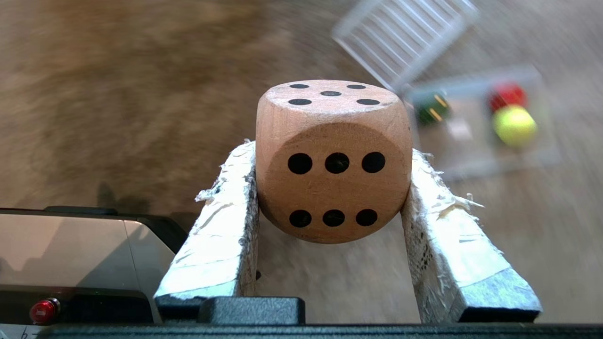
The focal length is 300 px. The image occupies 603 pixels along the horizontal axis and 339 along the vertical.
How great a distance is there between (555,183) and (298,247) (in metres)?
0.582

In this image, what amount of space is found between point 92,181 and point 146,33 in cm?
35.2

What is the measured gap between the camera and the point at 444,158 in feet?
2.164

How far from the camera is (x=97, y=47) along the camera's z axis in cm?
68.0

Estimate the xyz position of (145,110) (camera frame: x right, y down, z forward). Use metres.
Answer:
(-0.349, -0.135, 0.671)

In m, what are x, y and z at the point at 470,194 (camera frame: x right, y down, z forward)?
(0.360, 0.050, 0.649)

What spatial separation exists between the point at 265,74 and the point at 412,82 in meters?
0.326

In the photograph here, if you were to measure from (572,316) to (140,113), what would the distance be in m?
1.027

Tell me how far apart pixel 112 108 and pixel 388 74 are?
619mm

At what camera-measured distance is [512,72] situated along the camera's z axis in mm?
672

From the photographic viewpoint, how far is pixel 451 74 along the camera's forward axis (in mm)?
671

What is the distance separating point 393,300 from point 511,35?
2.121 feet

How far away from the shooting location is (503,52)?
0.674 m

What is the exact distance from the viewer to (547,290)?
646 millimetres

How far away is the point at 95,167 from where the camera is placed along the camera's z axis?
2.181 feet

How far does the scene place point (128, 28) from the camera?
68.2 centimetres

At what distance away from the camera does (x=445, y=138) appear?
2.173 ft

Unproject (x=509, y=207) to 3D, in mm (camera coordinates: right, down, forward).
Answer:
(451, 80, 656)
